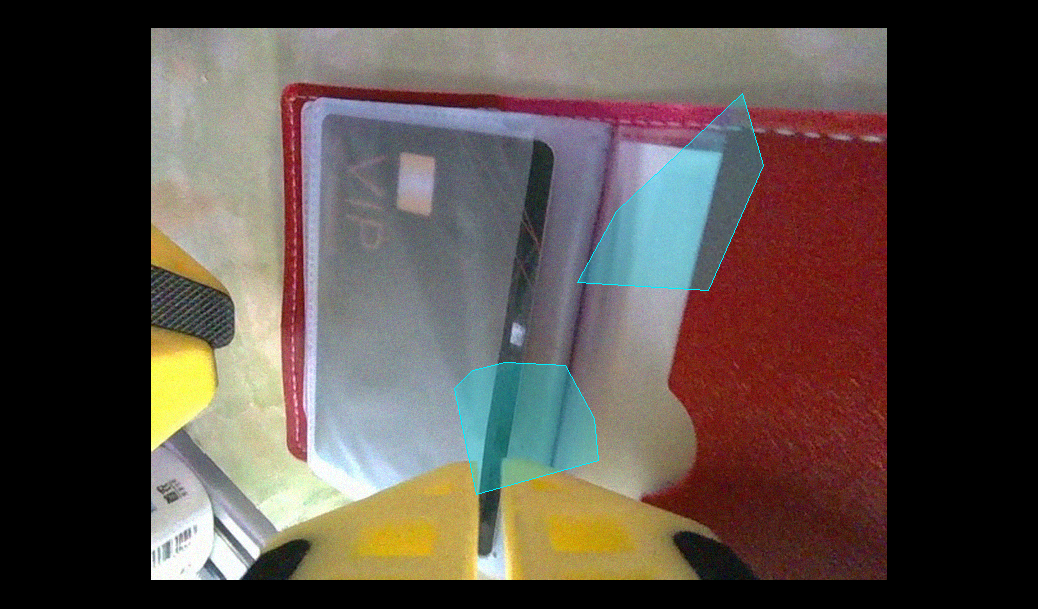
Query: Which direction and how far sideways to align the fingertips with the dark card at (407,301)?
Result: 1.7 cm left
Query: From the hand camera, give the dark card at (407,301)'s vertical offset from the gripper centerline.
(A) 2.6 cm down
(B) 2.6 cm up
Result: B
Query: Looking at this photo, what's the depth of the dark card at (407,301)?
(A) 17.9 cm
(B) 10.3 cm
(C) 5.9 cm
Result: B
